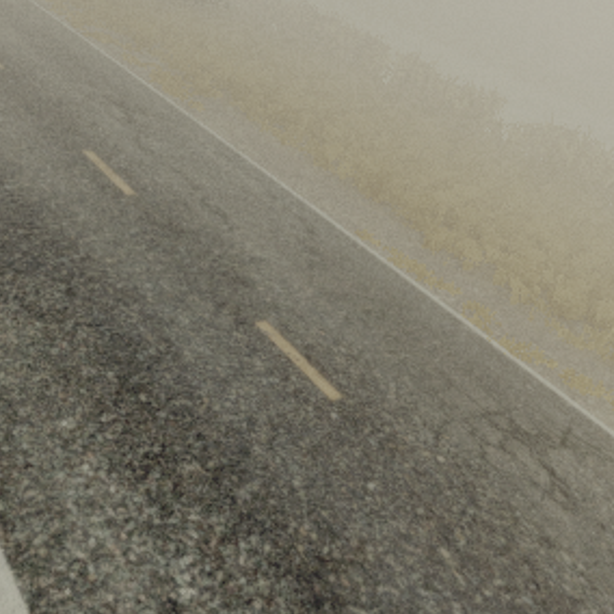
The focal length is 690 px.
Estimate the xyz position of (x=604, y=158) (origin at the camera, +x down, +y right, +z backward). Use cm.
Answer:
(-503, 1002, -2214)

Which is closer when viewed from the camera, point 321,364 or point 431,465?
point 431,465

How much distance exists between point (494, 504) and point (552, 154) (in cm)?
1795

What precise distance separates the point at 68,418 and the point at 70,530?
1184 millimetres

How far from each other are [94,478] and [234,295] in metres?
3.48

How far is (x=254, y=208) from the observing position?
11.8 metres

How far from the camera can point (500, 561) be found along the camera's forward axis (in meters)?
6.46

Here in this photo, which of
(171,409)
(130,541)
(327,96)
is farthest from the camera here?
(327,96)

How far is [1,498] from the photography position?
5.65m

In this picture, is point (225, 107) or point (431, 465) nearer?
point (431, 465)

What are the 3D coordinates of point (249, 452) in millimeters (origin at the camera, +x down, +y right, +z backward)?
(1286, -502, -6696)

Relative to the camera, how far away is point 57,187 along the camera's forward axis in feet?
33.3

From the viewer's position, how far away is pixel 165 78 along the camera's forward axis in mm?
17652

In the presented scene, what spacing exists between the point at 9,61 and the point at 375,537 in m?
12.9

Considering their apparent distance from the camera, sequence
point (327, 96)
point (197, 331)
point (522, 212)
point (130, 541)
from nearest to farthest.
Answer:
1. point (130, 541)
2. point (197, 331)
3. point (522, 212)
4. point (327, 96)

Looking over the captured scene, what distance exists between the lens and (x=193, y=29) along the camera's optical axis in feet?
80.7

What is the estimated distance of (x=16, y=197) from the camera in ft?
31.3

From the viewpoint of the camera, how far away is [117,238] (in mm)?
9370

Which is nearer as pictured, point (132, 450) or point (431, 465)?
point (132, 450)

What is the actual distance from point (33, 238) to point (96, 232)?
0.83 m

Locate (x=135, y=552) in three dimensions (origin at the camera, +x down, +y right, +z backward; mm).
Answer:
(1756, -1245, -5545)

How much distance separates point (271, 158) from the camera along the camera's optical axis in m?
15.2
